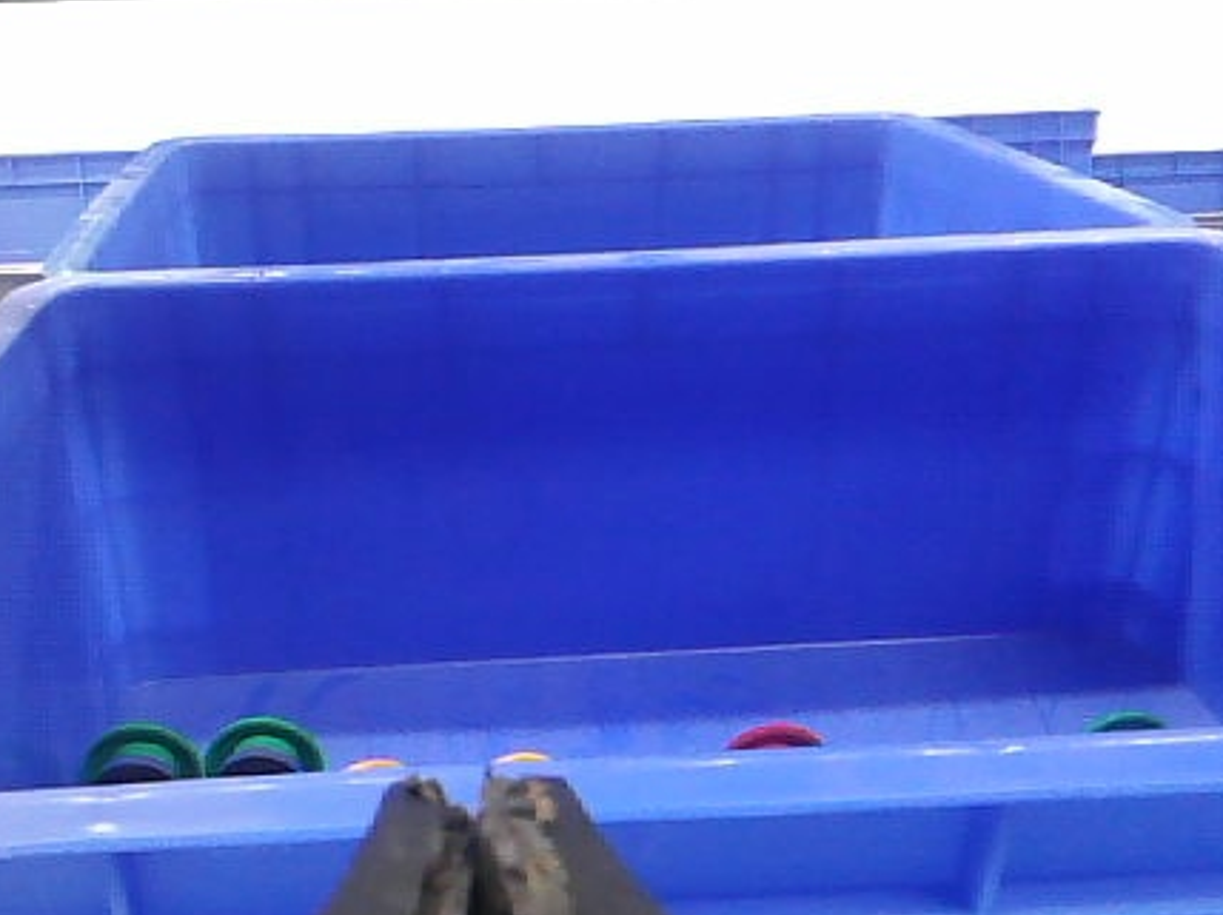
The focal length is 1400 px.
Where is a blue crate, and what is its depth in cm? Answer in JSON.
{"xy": [203, 203], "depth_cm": 76.6}
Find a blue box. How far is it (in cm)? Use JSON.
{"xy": [945, 503], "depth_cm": 53.1}
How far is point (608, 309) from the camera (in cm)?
48.9
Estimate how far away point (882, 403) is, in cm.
51.2
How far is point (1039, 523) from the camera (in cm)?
53.7
